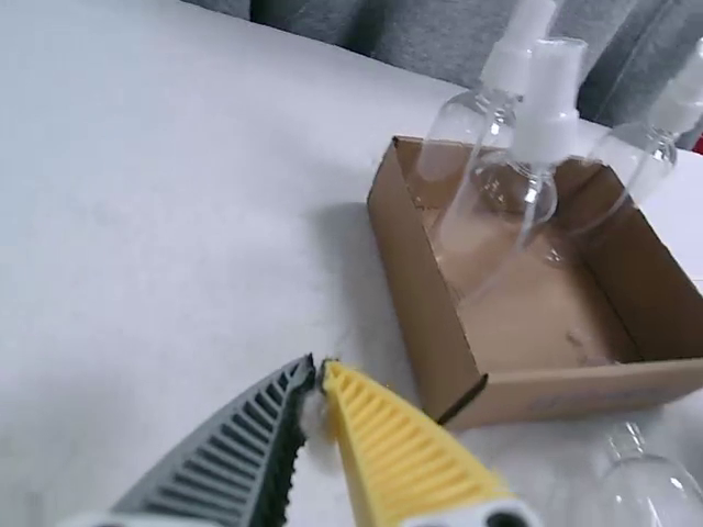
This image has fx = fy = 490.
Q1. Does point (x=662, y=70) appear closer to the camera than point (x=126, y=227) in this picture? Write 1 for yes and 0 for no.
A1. 0

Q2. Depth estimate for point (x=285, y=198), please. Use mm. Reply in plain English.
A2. About 306mm.

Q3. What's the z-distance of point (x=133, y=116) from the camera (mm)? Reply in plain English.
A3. About 314mm.

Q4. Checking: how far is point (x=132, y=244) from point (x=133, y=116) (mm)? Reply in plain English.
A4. Around 106mm.

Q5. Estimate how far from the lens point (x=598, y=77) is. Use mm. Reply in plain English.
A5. Its depth is about 508mm.

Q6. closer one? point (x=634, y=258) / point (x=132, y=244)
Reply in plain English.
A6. Point (x=132, y=244) is closer to the camera.

